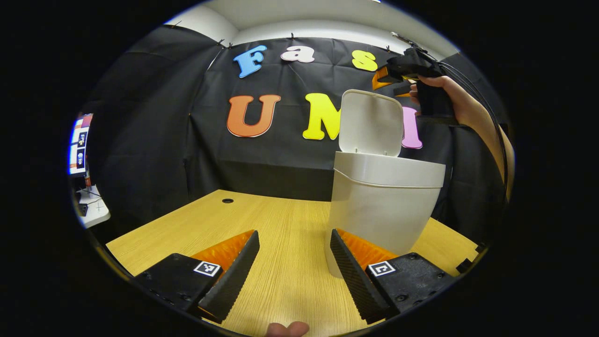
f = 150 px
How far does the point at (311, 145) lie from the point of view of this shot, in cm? roughly 71.8 centimetres
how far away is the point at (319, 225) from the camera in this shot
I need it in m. roughly 0.474 metres
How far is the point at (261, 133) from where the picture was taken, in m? roughly 0.723 metres
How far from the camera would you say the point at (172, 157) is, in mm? roughly 589 millimetres
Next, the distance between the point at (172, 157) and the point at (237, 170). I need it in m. roughly 0.392 metres
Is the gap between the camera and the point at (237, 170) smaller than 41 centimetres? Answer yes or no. no
